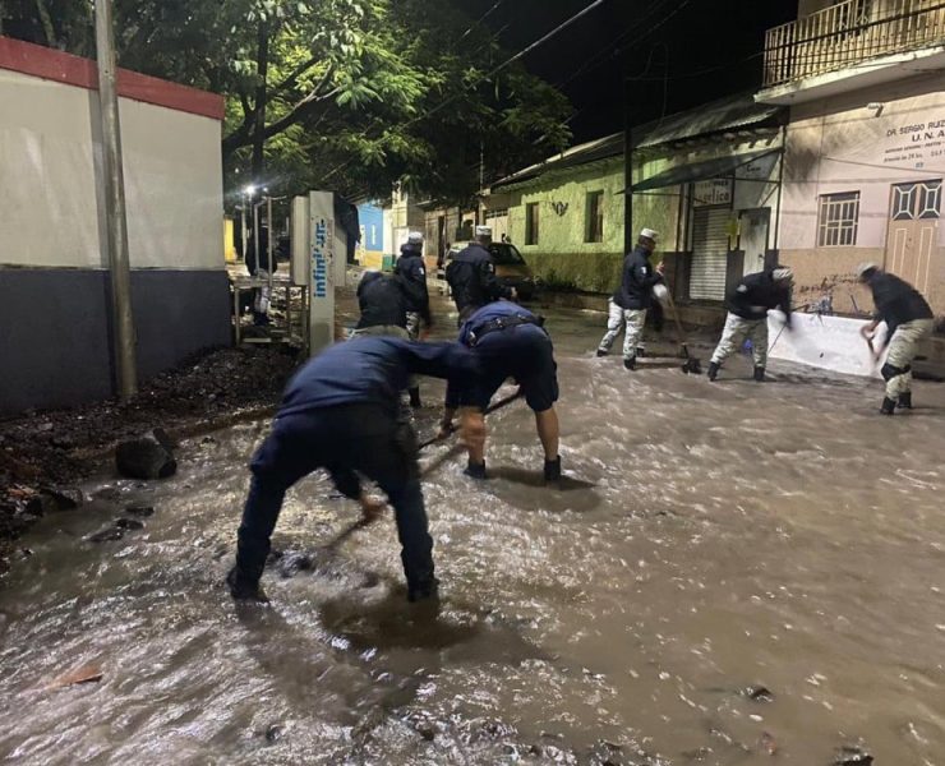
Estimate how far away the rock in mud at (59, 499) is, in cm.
484.0
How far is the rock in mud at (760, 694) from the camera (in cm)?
294.3
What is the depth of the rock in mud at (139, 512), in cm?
487.1
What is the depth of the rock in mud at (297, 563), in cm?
407.6
